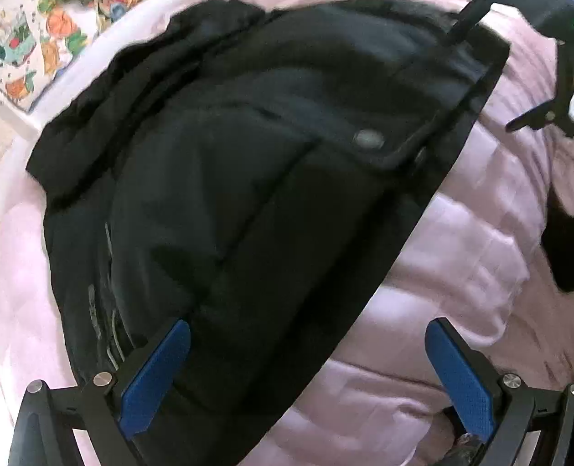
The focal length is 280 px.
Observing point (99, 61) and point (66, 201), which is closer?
point (66, 201)

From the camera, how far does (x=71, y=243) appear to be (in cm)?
24.4

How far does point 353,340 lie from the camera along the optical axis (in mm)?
120

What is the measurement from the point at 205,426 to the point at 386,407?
0.288 feet

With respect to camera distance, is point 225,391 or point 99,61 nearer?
point 225,391

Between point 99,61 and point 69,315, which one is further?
point 99,61

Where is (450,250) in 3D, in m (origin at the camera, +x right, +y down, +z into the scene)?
(0.084, 0.009, 0.127)

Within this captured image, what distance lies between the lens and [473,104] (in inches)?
6.09

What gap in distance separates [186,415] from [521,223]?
0.223 meters

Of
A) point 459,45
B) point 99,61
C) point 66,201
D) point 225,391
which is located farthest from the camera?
point 99,61

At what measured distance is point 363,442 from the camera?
110 mm

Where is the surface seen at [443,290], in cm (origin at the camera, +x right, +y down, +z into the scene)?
(7.8, 2.9, 12.2)

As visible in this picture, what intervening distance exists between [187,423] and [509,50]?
0.379m

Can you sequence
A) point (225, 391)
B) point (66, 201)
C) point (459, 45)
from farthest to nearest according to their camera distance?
1. point (66, 201)
2. point (459, 45)
3. point (225, 391)

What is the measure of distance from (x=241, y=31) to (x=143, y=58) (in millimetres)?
167

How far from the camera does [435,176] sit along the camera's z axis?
141mm

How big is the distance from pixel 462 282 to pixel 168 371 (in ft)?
0.463

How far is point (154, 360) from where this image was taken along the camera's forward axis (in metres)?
0.074

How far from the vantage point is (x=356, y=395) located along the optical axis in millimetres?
113

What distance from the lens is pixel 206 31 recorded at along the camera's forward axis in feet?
1.068

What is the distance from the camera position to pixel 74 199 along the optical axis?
0.978 feet

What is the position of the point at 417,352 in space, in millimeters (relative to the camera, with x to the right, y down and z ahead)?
(63, 58, 116)

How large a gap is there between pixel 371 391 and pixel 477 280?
0.081 meters
